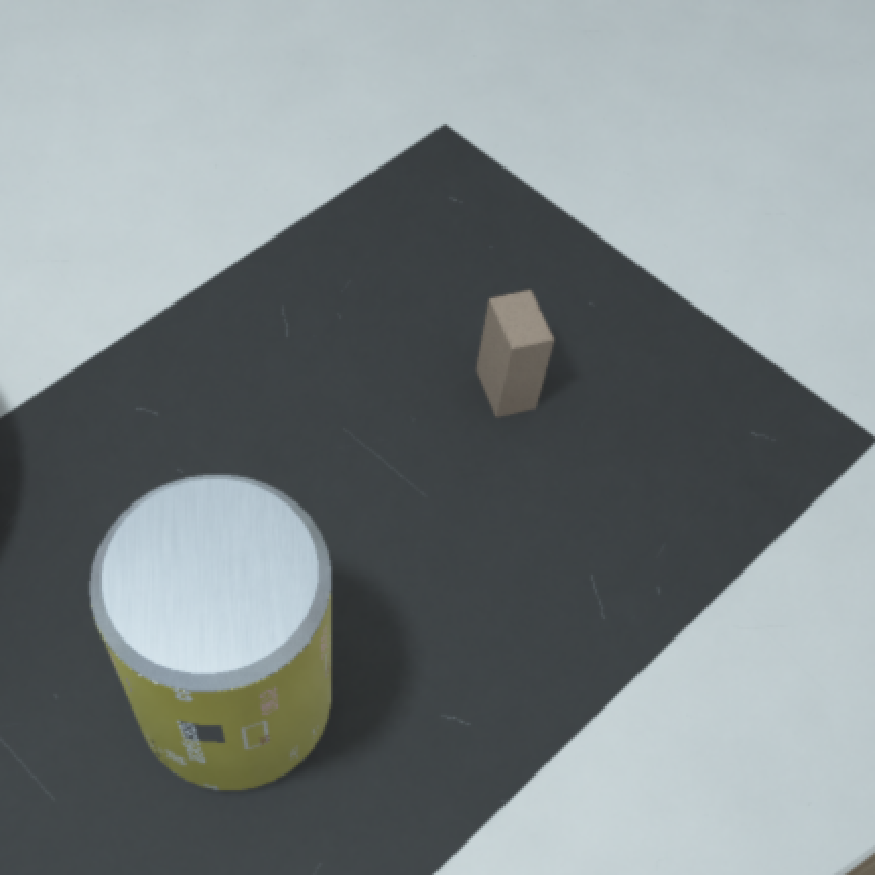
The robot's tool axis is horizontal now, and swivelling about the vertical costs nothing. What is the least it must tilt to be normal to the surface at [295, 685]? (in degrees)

0

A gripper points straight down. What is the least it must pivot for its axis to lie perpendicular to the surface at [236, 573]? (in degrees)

0

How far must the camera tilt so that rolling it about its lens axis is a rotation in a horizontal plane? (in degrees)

34

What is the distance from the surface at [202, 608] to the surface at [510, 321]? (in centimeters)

20

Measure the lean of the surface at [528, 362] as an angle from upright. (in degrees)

0

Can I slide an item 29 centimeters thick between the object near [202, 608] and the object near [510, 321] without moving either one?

no

